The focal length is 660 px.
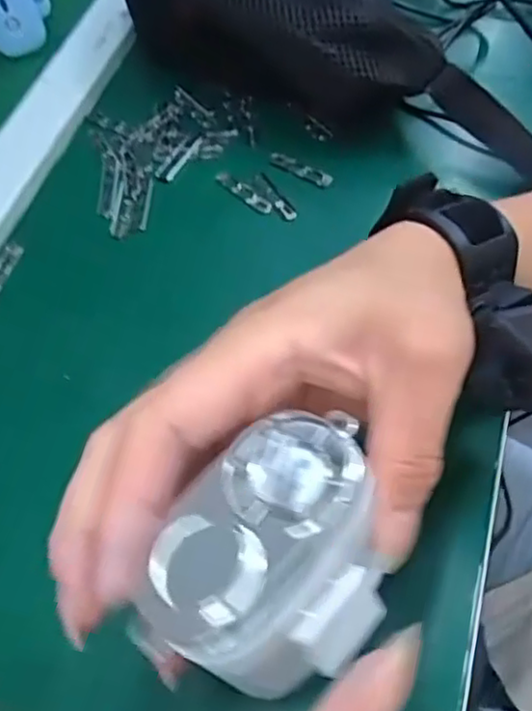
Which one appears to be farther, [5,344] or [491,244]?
[5,344]

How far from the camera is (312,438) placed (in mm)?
175

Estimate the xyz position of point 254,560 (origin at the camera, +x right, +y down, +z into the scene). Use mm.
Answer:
(-2, 52, 166)

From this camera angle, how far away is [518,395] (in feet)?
0.674

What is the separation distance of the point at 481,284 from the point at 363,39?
0.689ft

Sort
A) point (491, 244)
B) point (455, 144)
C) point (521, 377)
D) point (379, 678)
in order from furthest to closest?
point (455, 144) > point (491, 244) > point (521, 377) > point (379, 678)

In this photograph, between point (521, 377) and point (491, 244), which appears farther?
point (491, 244)

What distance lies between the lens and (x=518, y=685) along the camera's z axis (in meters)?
0.313

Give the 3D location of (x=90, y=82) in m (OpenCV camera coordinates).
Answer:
(-0.116, -0.185, 0.481)

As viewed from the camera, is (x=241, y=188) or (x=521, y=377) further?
(x=241, y=188)

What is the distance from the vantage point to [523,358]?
8.02 inches

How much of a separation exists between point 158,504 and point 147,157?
31.0cm

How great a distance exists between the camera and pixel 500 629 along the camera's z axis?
39.8cm

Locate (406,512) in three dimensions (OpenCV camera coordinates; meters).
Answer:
(0.041, 0.045, 0.182)

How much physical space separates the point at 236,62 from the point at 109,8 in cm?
13.6

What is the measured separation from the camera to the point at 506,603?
422 millimetres

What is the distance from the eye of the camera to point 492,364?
0.209m

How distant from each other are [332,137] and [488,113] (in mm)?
96

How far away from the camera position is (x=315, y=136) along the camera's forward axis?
1.387ft

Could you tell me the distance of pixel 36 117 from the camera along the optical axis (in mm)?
478

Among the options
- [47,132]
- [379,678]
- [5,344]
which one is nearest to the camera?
[379,678]

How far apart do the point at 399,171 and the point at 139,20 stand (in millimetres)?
199

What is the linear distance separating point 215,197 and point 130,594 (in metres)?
0.291
